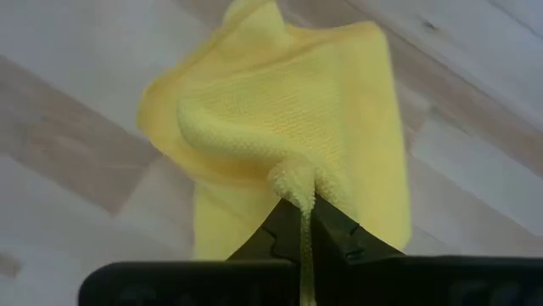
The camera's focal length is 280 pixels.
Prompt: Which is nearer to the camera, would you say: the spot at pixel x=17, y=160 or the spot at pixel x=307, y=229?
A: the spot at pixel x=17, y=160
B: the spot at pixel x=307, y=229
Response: B

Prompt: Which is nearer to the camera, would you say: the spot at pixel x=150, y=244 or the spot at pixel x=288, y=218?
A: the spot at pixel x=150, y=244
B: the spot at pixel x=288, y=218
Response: B

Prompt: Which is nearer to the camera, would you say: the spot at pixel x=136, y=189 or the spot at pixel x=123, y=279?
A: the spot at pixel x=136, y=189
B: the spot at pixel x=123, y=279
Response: B

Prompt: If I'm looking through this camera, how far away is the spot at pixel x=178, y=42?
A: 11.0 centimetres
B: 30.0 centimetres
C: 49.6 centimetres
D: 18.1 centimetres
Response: D

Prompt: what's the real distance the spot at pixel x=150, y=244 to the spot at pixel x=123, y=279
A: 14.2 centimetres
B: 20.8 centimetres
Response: A

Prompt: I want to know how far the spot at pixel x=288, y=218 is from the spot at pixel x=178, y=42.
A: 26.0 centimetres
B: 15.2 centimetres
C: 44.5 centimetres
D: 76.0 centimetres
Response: B

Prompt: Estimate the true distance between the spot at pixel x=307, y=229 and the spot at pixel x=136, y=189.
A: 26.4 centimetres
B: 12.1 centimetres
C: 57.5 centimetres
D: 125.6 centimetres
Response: B

